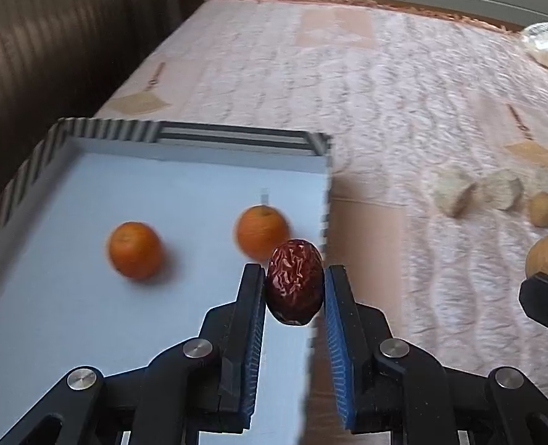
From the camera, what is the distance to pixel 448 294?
0.685 ft

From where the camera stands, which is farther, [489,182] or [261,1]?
[261,1]

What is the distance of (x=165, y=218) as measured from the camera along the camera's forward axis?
252 mm

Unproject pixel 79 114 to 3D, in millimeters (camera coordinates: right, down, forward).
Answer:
(-280, -148, 476)

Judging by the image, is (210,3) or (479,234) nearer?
(479,234)

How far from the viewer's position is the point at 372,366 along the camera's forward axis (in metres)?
0.080

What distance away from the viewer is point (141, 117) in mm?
334

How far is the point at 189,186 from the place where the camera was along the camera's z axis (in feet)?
0.887

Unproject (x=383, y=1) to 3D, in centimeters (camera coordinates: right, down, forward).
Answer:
(18.2, -36.7, 53.9)

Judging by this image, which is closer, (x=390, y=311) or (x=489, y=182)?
(x=390, y=311)

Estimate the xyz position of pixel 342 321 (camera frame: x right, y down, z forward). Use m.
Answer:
(0.017, 0.025, 0.093)

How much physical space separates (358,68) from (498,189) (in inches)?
8.28

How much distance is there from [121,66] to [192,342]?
59.9 centimetres

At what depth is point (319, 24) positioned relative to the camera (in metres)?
0.458

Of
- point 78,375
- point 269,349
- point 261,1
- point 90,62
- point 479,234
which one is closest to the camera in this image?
point 78,375

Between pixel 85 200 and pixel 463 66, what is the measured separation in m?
0.428

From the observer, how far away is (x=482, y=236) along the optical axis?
23.4 centimetres

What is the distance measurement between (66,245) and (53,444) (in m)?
0.209

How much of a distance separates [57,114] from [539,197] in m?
0.536

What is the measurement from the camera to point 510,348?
0.182m

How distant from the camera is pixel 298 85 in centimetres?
35.6

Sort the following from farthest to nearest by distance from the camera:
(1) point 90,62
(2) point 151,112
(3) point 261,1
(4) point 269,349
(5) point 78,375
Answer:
(3) point 261,1 > (1) point 90,62 > (2) point 151,112 > (4) point 269,349 > (5) point 78,375

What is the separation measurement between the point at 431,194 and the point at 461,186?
3.3 centimetres
